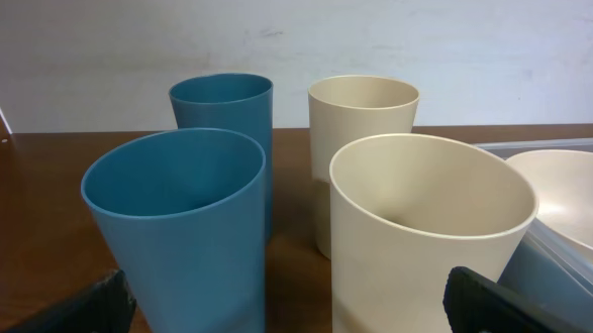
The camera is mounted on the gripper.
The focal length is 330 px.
Can you tell me whether pixel 431,189 or pixel 166,331 is closer to the camera?
(A) pixel 431,189
(B) pixel 166,331
Answer: B
distance camera pixel 262,192
(A) 7 inches
(B) 10 inches
(C) 4 inches
Answer: A
what depth is pixel 572,156 at
(A) 27 inches
(B) 6 inches
(C) 58 inches
(D) 13 inches
Answer: D
What distance separates pixel 527,97 from the camera?
(A) 5 inches
(B) 14 inches
(C) 8 inches
(D) 24 inches
Answer: D
How far back from the lens is pixel 556,300?
(A) 4 inches
(B) 43 inches
(C) 20 inches
(D) 9 inches
Answer: D
